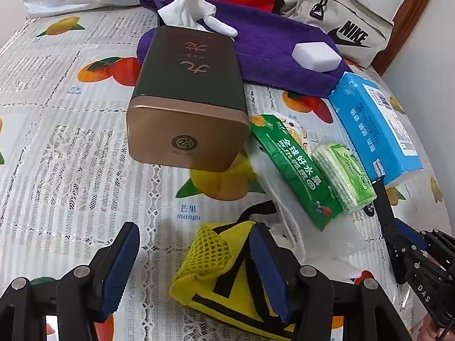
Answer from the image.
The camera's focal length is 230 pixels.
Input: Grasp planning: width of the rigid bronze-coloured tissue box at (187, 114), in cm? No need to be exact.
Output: 7 cm.
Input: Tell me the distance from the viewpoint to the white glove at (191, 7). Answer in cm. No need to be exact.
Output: 27 cm.
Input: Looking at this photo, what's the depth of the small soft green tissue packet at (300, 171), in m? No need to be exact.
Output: 0.19 m.
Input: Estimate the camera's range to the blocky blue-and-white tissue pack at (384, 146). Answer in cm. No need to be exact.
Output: 20 cm.
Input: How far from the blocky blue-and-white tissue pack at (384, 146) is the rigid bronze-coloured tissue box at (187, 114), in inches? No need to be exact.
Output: 9 in.
